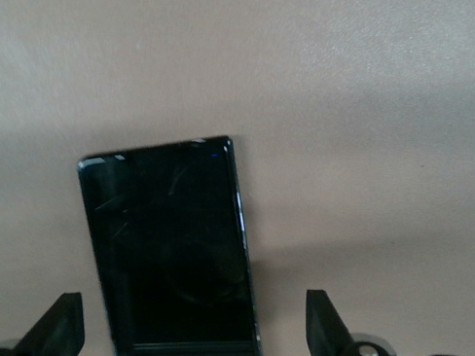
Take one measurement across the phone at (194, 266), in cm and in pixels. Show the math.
Physical size: about 7.0 cm
Endpoints: (100, 281), (247, 259)
Size in pixels = sqrt((247 - 100)^2 + (281 - 259)^2) = 149 px
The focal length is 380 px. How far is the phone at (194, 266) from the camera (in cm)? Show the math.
Distance from the camera = focal length * physical size / size in pixels = 380 * 7.0 / 149 = 17.9 cm
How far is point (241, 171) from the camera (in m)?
0.18
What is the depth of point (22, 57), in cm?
16.9
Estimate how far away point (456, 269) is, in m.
0.19
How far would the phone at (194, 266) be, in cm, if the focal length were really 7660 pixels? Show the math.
Distance from the camera = focal length * physical size / size in pixels = 7660 * 7.0 / 149 = 359.9 cm
